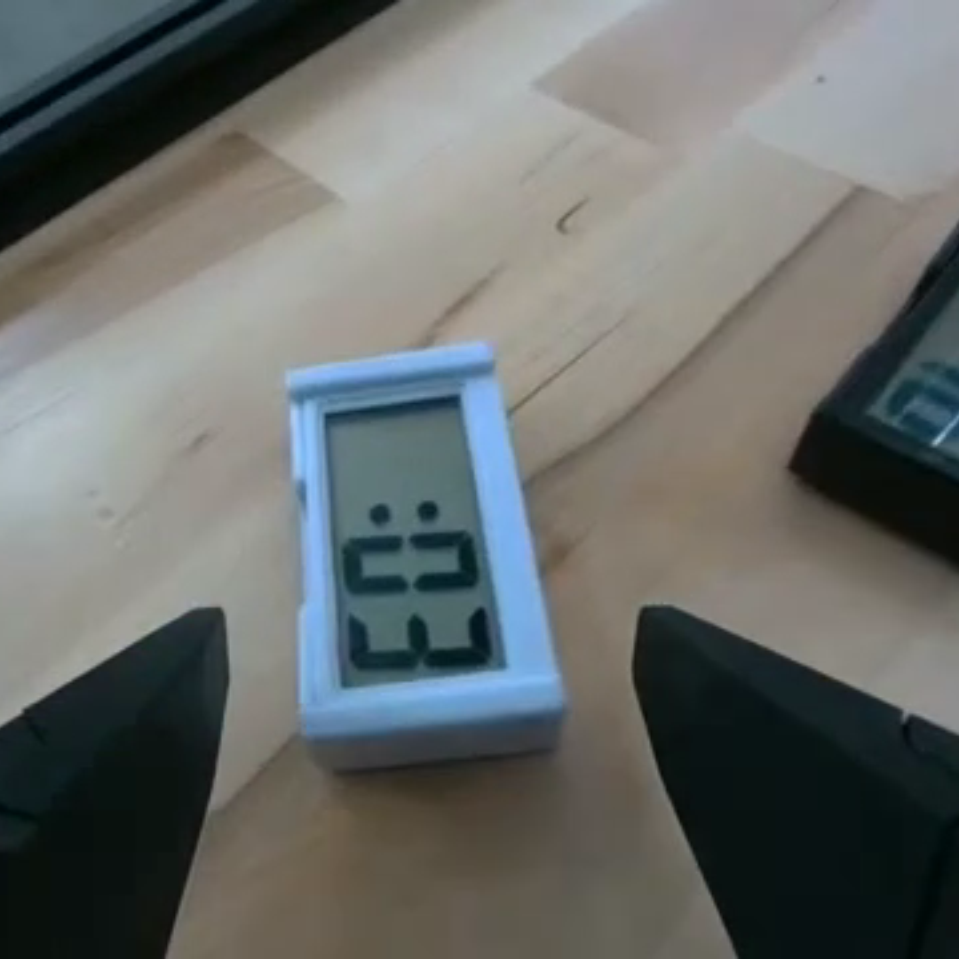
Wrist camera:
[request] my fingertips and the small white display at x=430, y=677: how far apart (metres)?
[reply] 0.010 m
